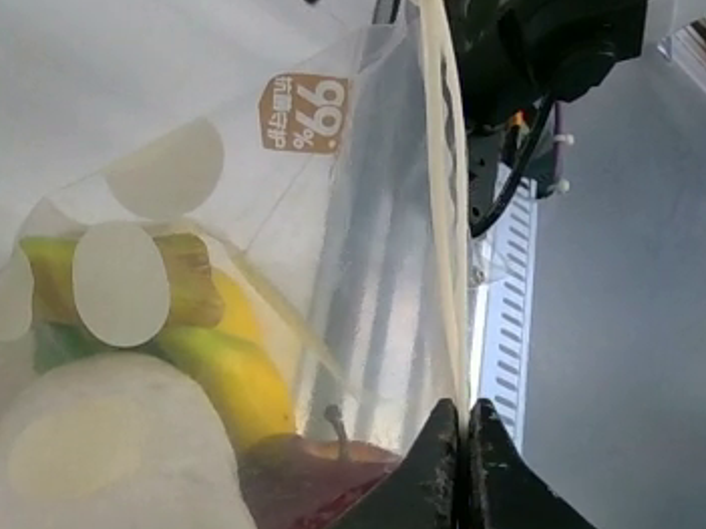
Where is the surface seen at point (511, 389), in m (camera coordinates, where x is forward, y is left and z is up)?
(0.466, -0.096, -0.076)

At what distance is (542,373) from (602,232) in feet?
0.513

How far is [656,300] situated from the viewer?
0.605 m

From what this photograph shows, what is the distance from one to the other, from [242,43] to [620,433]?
0.345m

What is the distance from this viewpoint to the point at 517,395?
0.466 metres

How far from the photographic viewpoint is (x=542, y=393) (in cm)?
48.1

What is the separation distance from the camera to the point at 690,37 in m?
0.837

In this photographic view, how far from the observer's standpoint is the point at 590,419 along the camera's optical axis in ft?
1.650

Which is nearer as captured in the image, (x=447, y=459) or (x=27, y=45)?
(x=447, y=459)

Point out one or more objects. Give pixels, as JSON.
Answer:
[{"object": "zipper", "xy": [443, 178]}]

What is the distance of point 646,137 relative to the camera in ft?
2.262

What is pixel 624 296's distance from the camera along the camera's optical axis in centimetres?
58.0

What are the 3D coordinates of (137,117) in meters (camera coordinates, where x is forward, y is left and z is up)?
(0.379, 0.096, 0.066)

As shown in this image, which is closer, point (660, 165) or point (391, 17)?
point (391, 17)

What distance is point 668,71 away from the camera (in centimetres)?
77.2

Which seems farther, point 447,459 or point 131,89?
point 131,89

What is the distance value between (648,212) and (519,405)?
0.270 m

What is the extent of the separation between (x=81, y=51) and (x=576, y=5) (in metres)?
0.246
